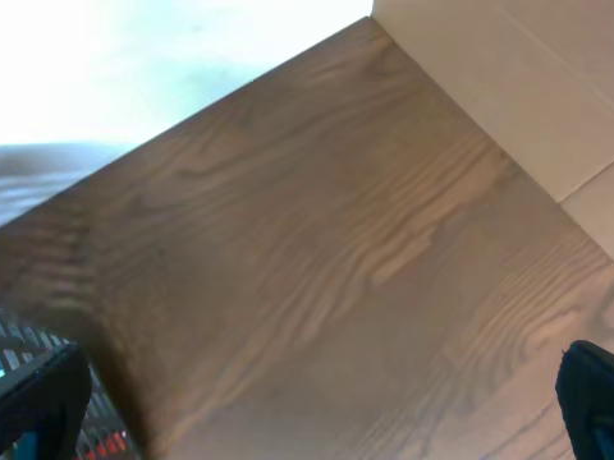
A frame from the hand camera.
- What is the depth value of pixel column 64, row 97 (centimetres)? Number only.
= 46.6
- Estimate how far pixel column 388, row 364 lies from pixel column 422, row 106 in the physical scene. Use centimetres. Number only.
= 37.2
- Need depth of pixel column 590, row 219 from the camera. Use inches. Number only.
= 20.2
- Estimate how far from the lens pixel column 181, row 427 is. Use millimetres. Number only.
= 475
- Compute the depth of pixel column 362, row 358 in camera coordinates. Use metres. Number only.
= 0.491
